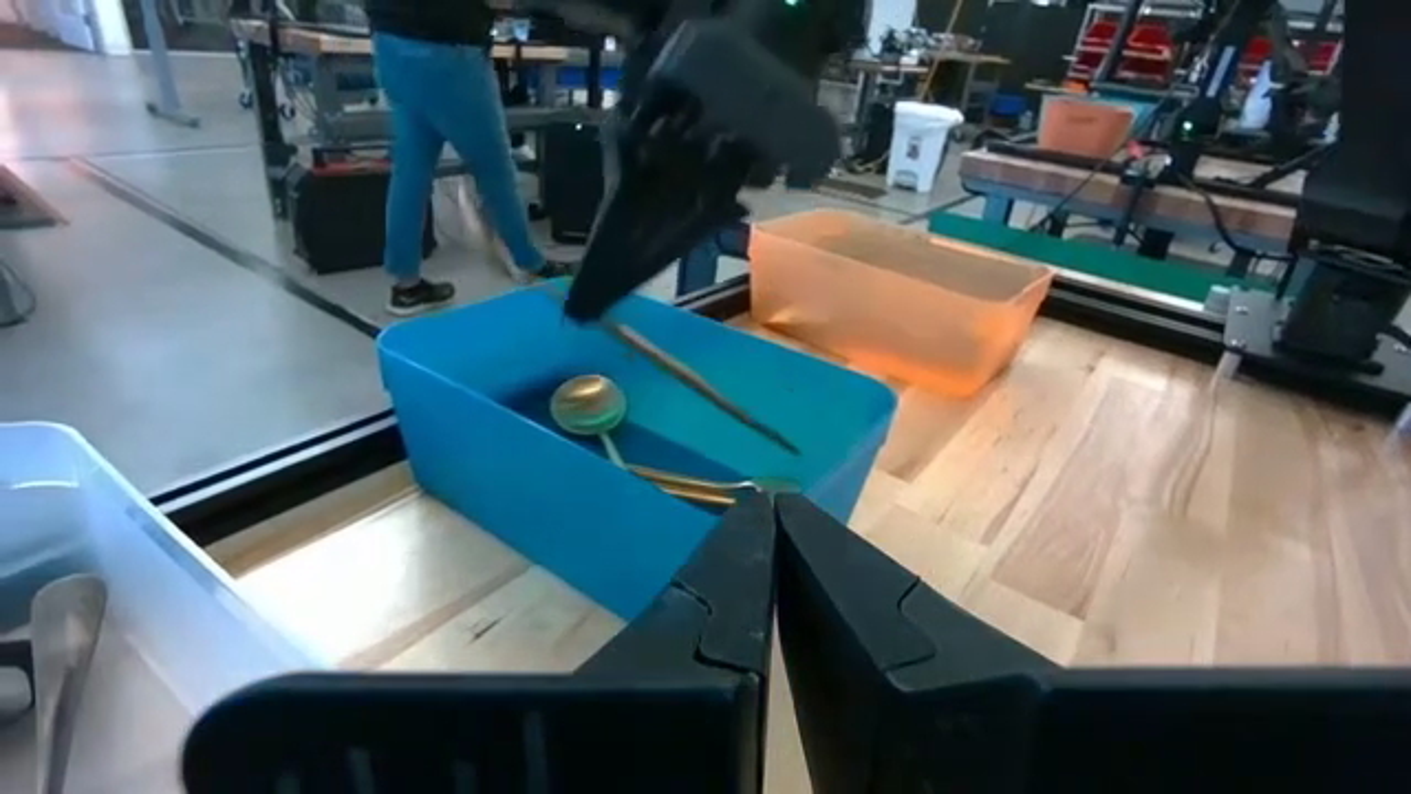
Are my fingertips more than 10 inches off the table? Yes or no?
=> No
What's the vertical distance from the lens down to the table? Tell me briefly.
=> The camera is 7.4 inches above the table.
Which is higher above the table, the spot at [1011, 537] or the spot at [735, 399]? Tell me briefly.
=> Of the spot at [1011, 537] and the spot at [735, 399], the spot at [735, 399] is higher.
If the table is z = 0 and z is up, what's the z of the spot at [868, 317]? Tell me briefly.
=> Measured up from the table, the spot at [868, 317] is at 1.3 inches.
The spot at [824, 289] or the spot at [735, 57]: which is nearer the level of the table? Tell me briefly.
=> The one that's lower is the spot at [824, 289].
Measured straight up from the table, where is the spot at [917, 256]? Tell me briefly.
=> Relative to the table, the height of the spot at [917, 256] is 1.9 inches.
